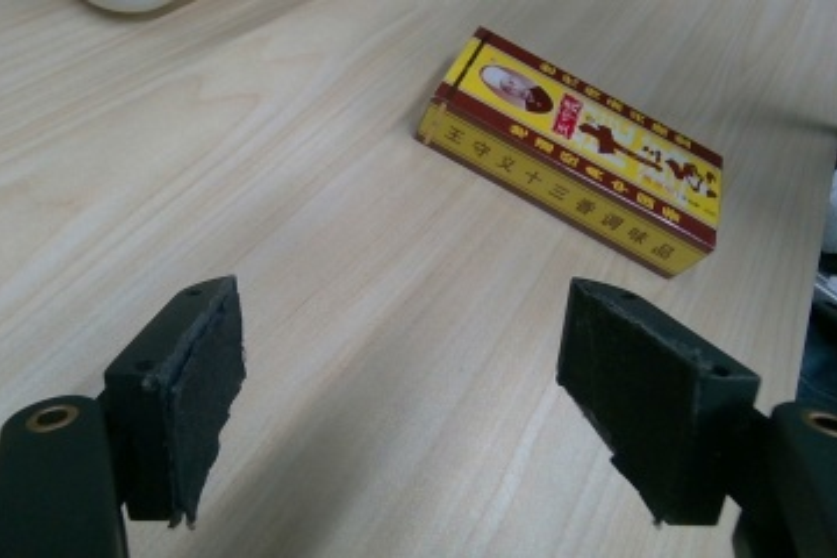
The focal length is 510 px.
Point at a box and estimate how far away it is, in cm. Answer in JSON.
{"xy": [519, 122], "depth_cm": 19.3}
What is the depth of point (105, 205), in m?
0.162
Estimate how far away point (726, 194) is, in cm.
24.2
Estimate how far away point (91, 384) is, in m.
0.135
